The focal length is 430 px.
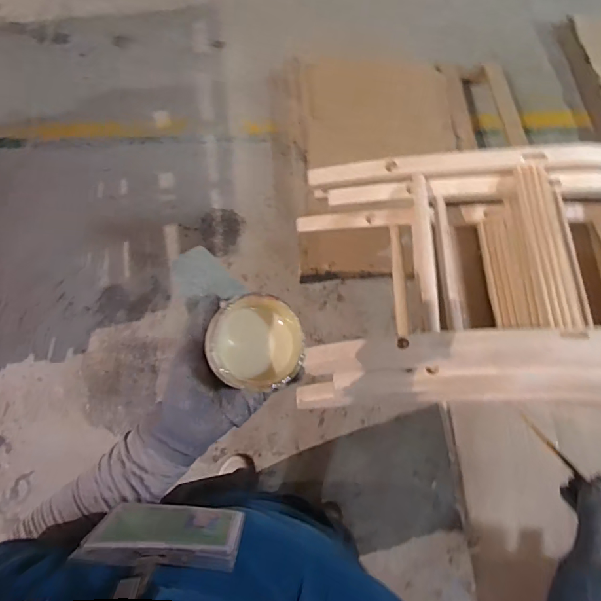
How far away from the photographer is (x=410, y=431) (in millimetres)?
1449

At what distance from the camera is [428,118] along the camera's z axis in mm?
1757

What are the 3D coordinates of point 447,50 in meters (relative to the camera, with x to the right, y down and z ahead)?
(0.717, -1.218, 2.079)

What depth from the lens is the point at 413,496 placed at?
1.409 meters

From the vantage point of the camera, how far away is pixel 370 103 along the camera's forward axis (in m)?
1.772

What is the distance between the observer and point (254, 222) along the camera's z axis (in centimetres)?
170.8

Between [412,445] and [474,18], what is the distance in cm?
214.6

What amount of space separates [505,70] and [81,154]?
1.986m

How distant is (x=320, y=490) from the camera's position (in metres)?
1.413

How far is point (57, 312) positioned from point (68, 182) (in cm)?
56.4

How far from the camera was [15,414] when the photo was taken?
1476 millimetres

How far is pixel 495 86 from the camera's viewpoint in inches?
76.59

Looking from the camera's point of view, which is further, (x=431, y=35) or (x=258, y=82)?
(x=431, y=35)

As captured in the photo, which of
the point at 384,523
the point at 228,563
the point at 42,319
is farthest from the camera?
the point at 42,319

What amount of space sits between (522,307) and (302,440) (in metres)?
0.903

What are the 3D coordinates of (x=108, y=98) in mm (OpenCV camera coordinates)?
(-880, -924, 1951)

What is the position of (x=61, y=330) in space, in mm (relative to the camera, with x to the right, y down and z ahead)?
(-857, 109, 1526)

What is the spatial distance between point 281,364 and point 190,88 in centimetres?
197.3

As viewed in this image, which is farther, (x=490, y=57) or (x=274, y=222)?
(x=490, y=57)

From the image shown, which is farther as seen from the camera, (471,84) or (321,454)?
(471,84)

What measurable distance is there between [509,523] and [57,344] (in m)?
1.475

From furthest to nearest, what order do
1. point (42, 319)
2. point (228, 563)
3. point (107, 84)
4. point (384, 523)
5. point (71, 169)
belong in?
1. point (107, 84)
2. point (71, 169)
3. point (42, 319)
4. point (384, 523)
5. point (228, 563)

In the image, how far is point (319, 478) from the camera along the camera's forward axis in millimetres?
1425
